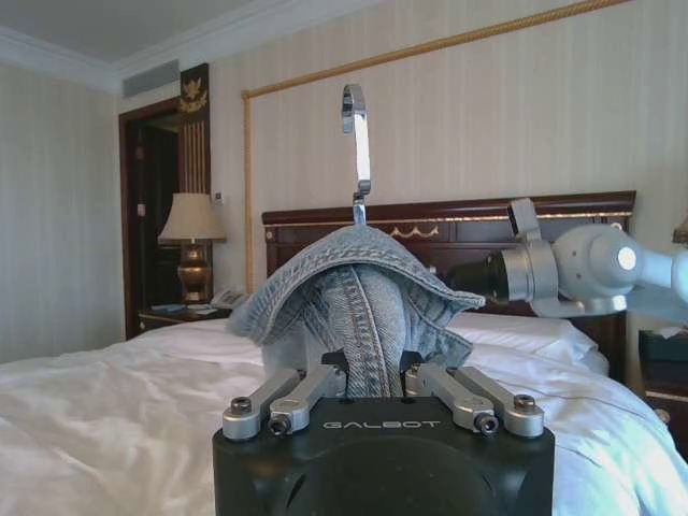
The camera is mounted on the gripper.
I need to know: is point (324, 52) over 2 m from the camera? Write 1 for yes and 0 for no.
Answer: 1
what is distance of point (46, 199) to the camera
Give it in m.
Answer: 3.182 m.
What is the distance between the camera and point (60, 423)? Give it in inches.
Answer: 36.8 in.
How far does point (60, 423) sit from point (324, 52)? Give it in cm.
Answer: 222.9 cm.
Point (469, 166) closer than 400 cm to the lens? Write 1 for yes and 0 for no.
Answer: 1
